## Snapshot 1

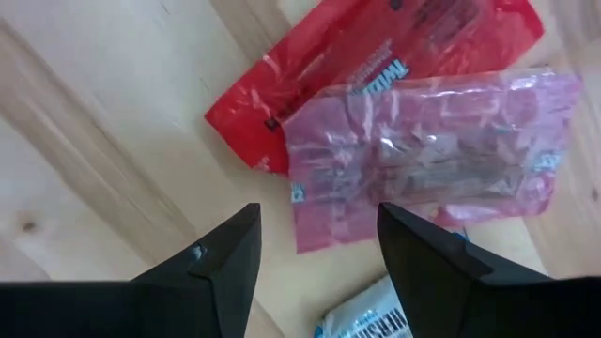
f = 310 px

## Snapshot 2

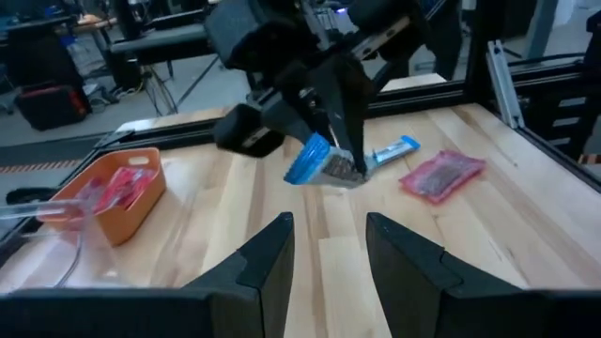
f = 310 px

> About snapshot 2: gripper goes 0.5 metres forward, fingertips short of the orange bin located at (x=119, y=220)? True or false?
false
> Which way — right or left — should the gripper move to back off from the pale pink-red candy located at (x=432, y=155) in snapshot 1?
left
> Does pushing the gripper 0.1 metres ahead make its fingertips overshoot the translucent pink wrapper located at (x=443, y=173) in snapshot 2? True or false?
false
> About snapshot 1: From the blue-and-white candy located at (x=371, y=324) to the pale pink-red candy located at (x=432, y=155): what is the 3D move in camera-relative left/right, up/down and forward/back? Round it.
0.02 metres to the right / 0.07 metres up / 0.02 metres back
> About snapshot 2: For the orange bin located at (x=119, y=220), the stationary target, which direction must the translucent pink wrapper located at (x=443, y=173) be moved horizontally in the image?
left
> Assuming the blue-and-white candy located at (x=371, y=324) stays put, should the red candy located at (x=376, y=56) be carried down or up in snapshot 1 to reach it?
down
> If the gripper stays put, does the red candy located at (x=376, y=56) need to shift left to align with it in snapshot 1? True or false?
true
